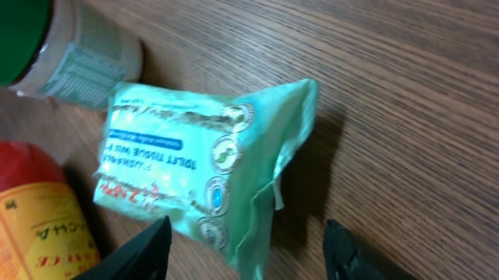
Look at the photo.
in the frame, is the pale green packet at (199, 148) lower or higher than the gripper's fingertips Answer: higher
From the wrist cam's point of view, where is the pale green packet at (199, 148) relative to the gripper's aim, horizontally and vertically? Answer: left by 1.9 centimetres, then up by 2.5 centimetres
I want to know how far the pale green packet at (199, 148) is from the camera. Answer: about 10.4 centimetres
